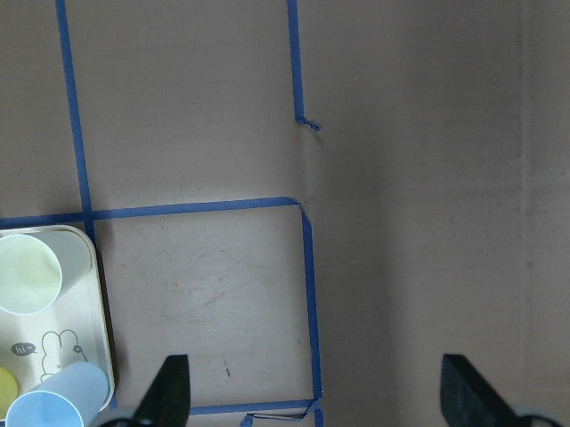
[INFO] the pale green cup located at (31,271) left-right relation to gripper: left
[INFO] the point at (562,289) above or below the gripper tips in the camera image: above
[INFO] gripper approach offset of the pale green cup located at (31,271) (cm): 29.6
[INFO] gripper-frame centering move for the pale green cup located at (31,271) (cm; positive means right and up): [-30.1, -4.0]
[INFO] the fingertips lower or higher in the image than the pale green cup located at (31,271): lower
